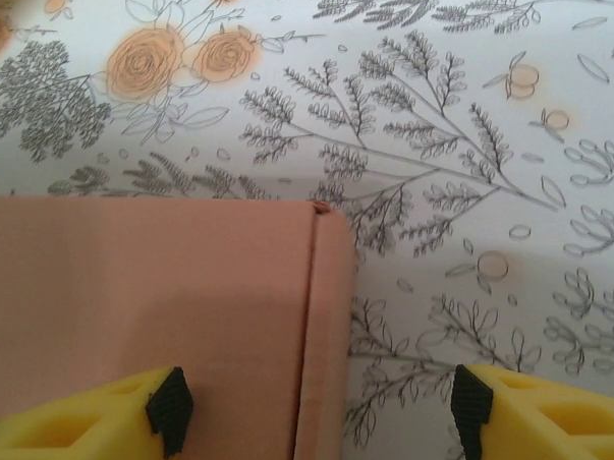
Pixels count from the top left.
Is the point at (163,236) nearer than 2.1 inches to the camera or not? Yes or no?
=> no
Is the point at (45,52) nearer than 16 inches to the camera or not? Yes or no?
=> yes
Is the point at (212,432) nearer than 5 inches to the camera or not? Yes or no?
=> yes
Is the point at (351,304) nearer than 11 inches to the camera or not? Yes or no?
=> yes
